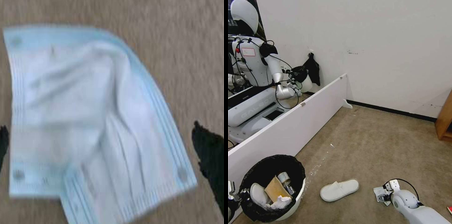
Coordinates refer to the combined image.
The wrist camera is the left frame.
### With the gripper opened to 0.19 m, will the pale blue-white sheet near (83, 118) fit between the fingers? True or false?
True

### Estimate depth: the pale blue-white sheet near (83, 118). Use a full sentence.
The z-distance from the camera to the pale blue-white sheet near (83, 118) is 14.2 cm.

